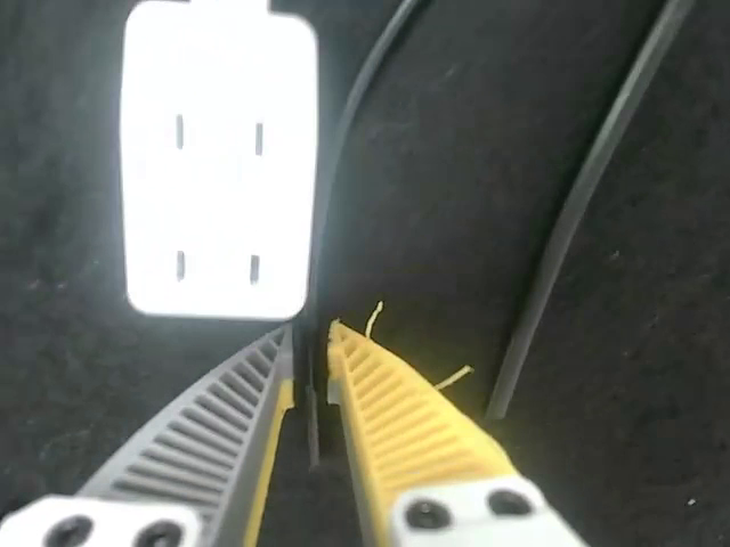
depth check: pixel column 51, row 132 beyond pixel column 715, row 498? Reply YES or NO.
NO
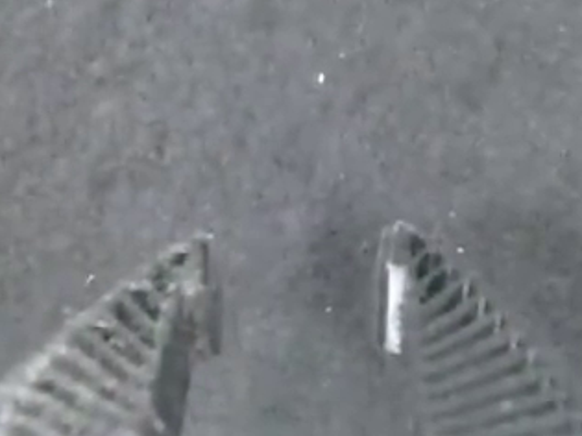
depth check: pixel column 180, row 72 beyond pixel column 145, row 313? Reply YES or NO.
YES
